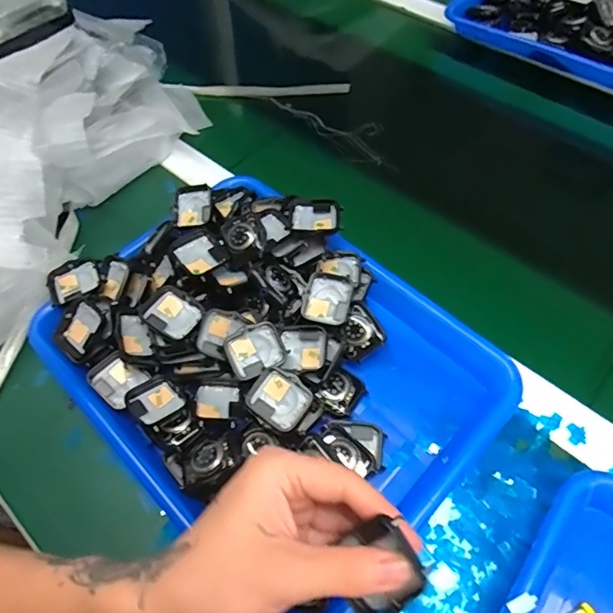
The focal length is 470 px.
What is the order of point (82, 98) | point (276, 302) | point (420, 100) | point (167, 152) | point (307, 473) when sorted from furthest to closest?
point (420, 100), point (167, 152), point (82, 98), point (276, 302), point (307, 473)

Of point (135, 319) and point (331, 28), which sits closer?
point (135, 319)

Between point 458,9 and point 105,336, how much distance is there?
0.595 meters

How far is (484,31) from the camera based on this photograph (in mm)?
597

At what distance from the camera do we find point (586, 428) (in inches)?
14.01

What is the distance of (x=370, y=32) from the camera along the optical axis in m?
0.870

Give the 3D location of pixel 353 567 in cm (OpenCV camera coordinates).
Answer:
(2.1, 11.7, 21.3)

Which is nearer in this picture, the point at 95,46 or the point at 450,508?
the point at 450,508

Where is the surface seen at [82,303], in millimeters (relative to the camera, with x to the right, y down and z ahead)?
(-181, -3, 384)

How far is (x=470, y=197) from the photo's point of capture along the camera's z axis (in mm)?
1019

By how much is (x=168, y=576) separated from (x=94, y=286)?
0.253m

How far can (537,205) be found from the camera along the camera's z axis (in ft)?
3.286

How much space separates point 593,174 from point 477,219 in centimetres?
23.1

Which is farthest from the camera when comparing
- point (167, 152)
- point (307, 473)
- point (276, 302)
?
point (167, 152)

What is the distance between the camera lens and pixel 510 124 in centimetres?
91.4

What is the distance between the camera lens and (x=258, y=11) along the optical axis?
908 mm

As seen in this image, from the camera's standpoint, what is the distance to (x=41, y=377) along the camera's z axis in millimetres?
393

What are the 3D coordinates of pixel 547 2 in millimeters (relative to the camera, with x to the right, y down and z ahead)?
(296, -373, 583)

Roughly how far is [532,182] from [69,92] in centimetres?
88.0

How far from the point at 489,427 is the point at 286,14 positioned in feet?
2.906

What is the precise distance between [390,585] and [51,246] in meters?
0.387

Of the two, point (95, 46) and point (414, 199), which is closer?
point (95, 46)

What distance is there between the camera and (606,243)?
99.0cm
